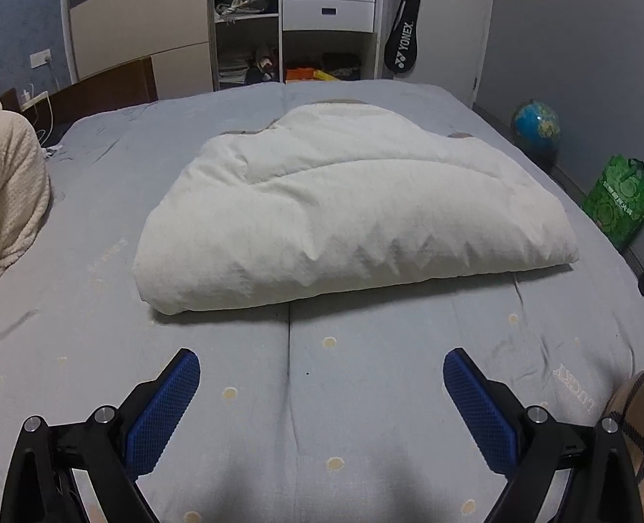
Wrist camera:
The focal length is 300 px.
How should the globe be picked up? Gently, with a secure grip so it doesn't fall.
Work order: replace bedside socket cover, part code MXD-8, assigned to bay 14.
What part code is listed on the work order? The part code listed is MXD-8.
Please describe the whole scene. A puffy white padded item lies on a bed with a grey-blue cover, in front of two open gripper fingers with blue pads. Behind the bed are a shelving unit and a black Yonex case. A globe and a green bag sit to the right.
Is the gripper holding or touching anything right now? No, its open fingers are empty.
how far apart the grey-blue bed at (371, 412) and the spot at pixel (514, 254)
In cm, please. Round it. Roughly 23 cm.
